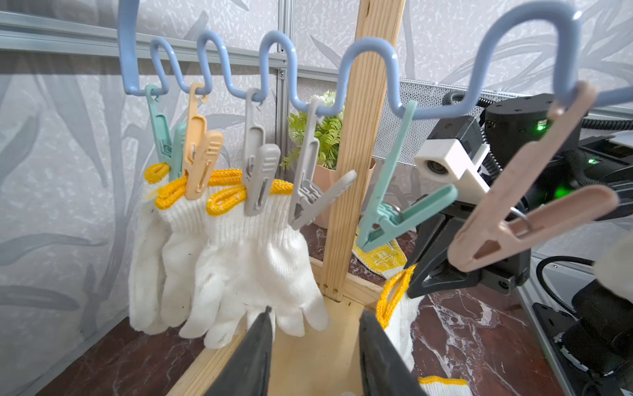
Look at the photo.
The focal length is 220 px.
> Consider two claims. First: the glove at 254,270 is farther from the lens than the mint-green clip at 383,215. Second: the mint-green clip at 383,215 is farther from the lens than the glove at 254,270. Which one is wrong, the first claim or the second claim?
The second claim.
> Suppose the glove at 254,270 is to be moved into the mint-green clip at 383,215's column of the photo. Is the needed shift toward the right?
Yes.
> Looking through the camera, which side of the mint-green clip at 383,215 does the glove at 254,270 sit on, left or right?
Left.
